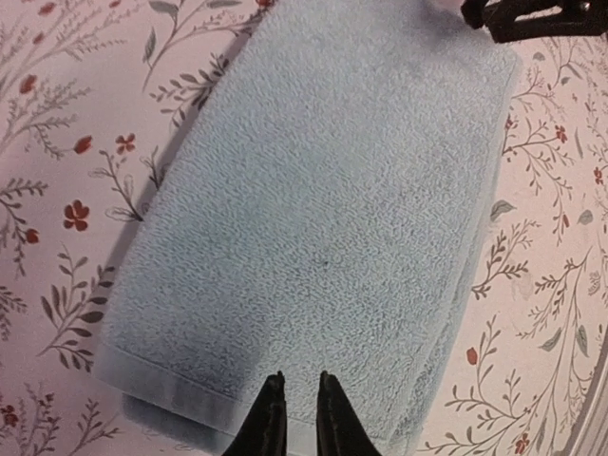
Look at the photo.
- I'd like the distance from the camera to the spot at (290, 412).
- 13 cm
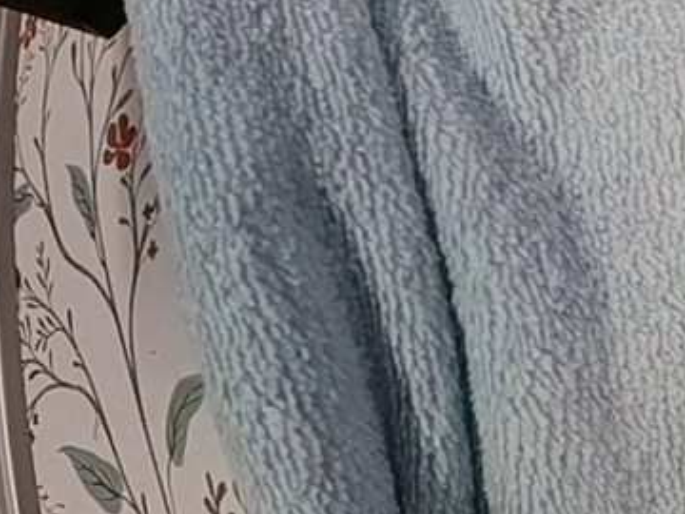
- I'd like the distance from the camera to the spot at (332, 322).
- 9 cm
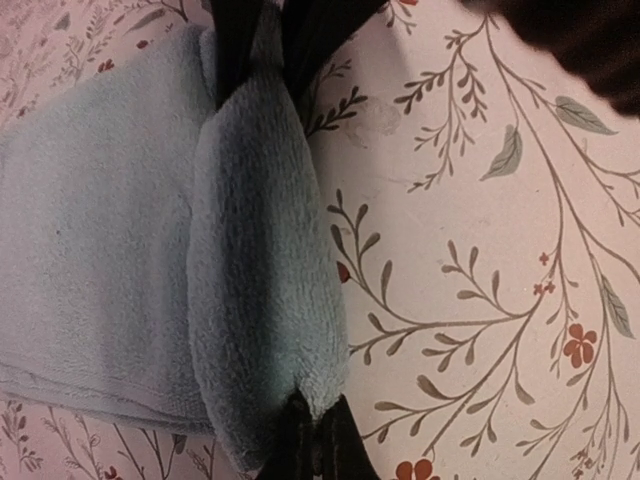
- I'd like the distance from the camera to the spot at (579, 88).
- 11 cm
